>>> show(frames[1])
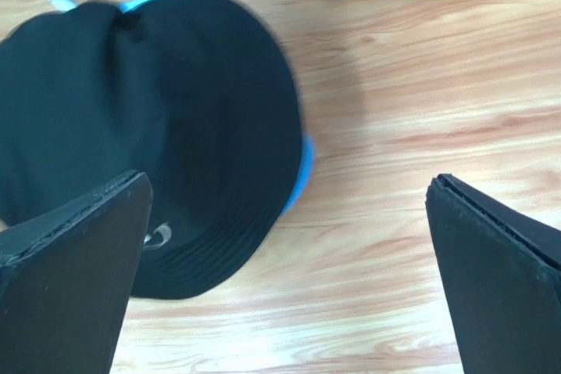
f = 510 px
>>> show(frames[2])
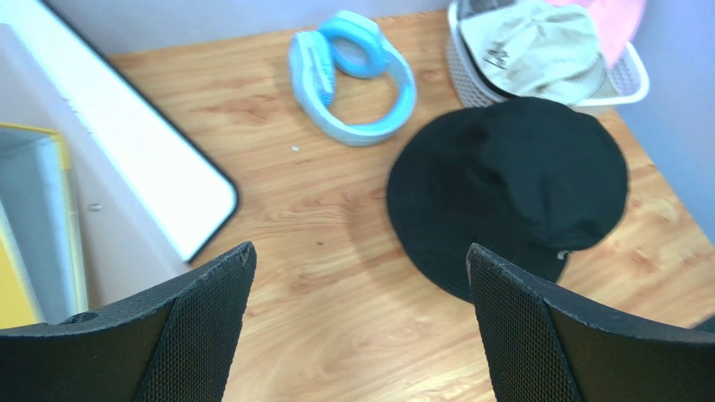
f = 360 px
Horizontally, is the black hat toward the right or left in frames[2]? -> right
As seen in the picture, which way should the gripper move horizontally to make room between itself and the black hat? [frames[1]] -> right
